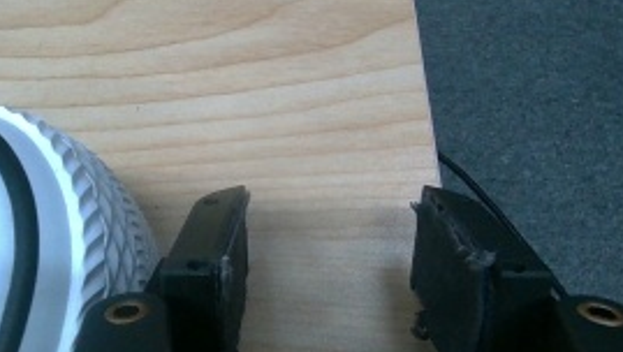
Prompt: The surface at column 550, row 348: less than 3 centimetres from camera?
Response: No.

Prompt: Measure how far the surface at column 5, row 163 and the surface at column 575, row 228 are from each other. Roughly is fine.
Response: 87 centimetres.

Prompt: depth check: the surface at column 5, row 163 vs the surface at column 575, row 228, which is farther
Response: The surface at column 575, row 228.

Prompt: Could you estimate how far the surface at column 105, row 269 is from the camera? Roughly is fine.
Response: 7 centimetres.

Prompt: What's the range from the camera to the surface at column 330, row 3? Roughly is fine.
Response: 17 centimetres.

